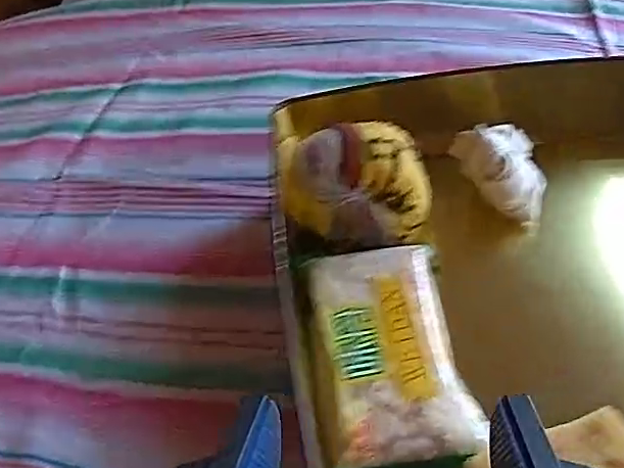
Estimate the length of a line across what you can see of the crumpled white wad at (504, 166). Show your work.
Physical size ≈ 5.1 cm
Edge pixels: (473, 129), (542, 211)
Size in the image = √((542 - 473)² + (211 - 129)²) = 107 px
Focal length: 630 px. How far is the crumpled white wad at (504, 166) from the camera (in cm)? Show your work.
Distance = focal length · physical size / size in the image = 630 · 5.1 / 107 = 30.0 cm
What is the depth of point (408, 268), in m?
0.255
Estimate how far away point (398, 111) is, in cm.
32.2
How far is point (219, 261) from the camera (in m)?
0.299
